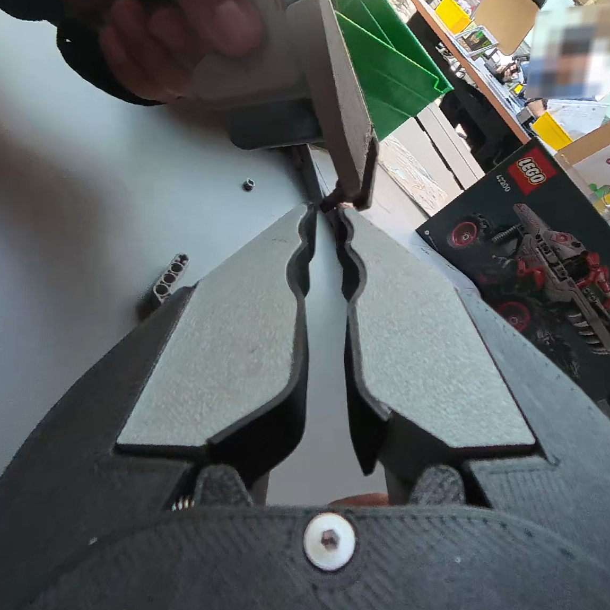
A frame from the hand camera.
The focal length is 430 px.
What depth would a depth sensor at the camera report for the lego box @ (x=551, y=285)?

338 millimeters

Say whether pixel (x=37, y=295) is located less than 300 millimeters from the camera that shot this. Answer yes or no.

Yes

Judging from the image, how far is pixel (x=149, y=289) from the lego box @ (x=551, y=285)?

304 millimeters

